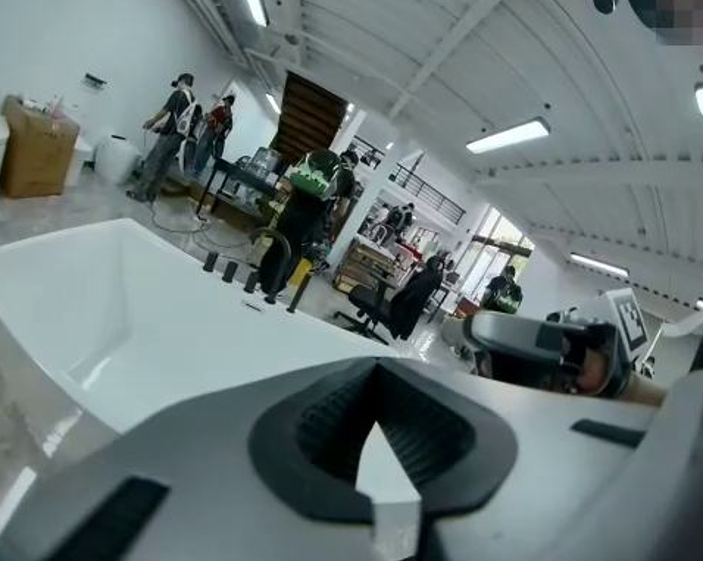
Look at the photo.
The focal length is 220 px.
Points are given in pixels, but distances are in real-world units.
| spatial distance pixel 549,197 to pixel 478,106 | 6.0 ft |
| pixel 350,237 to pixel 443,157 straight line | 6.3 ft |
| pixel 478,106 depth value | 5.4 ft |
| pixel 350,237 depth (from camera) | 10.8 ft |
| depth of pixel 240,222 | 9.4 ft |
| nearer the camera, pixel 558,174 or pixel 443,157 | Pixel 558,174 |
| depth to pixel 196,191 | 8.9 ft |
